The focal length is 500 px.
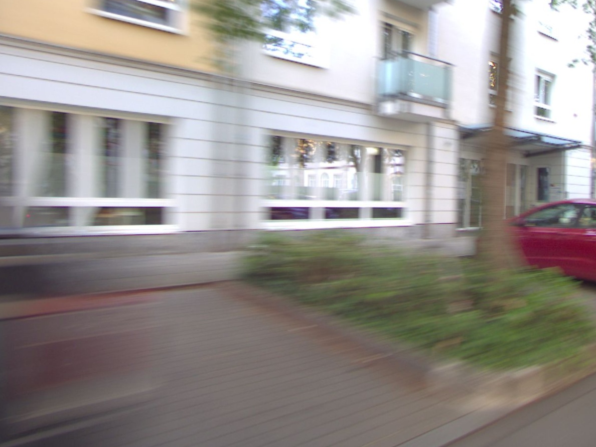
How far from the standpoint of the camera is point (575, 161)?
17915 millimetres

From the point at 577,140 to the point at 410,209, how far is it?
26.8 feet

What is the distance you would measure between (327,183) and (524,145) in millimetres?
9991

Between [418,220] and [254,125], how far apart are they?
17.6ft

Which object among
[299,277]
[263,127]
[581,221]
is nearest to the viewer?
[299,277]

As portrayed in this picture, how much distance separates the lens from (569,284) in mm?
8242

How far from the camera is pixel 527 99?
51.6ft

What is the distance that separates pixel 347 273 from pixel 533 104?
41.8ft

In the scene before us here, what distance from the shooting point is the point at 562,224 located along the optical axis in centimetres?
954

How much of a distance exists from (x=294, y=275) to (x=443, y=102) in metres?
7.26

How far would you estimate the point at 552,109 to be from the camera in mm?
18148

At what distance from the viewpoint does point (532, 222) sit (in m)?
8.76

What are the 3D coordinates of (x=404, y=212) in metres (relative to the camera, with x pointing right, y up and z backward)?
(2.81, 0.27, -13.00)

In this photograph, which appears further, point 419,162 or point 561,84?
point 561,84

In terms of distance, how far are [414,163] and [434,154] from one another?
0.74 meters

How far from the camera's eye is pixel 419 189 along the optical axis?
12799 mm

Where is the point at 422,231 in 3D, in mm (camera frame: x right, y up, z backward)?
(3257, -200, -12907)

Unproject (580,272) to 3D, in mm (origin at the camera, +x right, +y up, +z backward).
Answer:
(4747, -792, -8114)

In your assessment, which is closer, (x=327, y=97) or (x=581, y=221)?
(x=581, y=221)

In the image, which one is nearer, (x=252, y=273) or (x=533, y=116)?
(x=252, y=273)

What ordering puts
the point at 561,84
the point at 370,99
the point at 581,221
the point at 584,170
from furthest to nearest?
the point at 584,170 → the point at 561,84 → the point at 370,99 → the point at 581,221

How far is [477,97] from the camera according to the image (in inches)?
558

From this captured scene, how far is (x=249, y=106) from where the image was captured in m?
9.78
